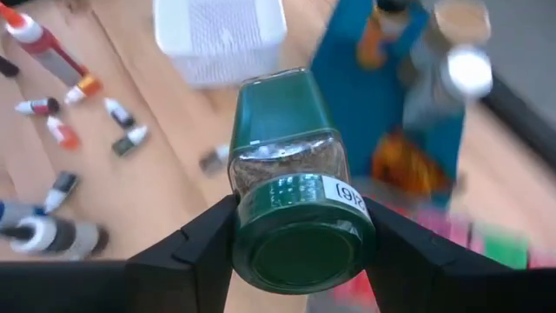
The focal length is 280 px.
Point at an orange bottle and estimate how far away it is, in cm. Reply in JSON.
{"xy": [388, 20], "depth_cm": 32.3}
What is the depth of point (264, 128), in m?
0.11
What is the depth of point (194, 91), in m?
0.39
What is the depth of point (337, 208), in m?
0.08
